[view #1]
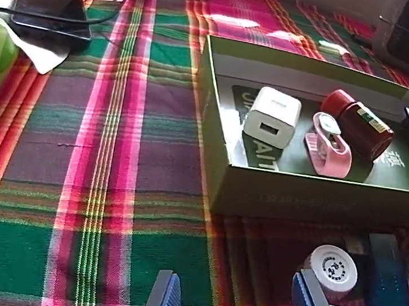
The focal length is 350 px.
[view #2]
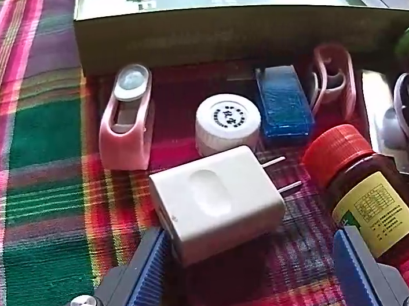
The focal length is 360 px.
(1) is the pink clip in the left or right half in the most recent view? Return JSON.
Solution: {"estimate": "left"}
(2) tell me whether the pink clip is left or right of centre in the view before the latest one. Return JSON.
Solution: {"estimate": "right"}
